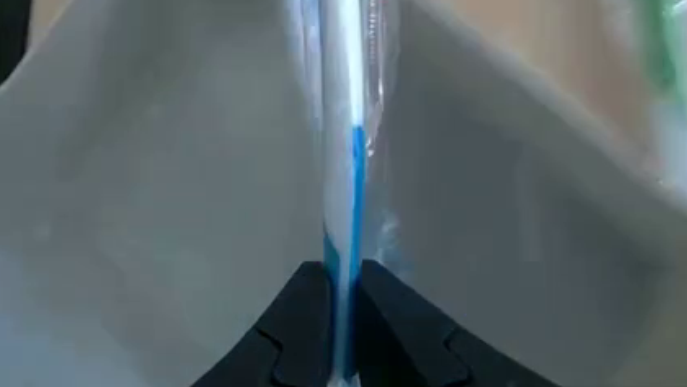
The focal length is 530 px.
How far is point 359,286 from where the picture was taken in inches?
3.64

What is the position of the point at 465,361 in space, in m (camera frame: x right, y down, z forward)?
(0.015, 0.021, 0.067)

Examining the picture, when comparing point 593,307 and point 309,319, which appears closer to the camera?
point 309,319

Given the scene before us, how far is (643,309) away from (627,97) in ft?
0.207

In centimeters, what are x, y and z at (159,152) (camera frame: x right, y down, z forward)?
(-6.9, -1.5, 19.1)

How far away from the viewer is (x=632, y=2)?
16.2 centimetres

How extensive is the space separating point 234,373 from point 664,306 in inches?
5.87

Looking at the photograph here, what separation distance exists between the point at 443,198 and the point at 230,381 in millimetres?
125

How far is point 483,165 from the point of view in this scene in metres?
0.173

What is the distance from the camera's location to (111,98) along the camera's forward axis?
19.4cm

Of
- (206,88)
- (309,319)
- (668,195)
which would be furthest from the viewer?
(206,88)

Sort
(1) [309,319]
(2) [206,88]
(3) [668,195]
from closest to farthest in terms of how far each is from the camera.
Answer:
1. (1) [309,319]
2. (3) [668,195]
3. (2) [206,88]

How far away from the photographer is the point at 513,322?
0.560ft

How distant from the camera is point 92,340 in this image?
188 mm

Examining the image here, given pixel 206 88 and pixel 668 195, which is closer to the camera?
pixel 668 195

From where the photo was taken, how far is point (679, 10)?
0.518 feet

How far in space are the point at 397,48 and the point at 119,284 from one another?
13.2cm

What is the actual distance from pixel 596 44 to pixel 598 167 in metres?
0.037

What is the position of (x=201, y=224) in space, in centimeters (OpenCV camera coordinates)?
(-5.2, 1.1, 18.8)

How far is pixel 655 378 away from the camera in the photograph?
165mm

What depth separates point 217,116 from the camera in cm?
18.7

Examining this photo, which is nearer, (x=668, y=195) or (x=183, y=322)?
(x=668, y=195)

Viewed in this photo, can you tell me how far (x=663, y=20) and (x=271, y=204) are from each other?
130 millimetres
